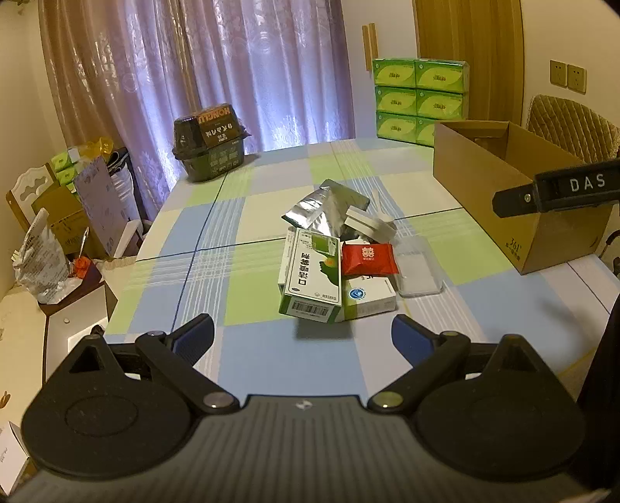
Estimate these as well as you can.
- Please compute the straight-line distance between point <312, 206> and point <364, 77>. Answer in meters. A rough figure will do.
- about 1.12 meters
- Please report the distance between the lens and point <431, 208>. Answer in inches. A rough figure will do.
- about 19 inches
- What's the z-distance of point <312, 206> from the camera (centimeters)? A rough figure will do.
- about 42 centimeters
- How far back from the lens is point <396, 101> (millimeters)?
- about 714 millimeters
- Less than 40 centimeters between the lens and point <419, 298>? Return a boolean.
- true
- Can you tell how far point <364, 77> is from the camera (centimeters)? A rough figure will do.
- about 119 centimeters
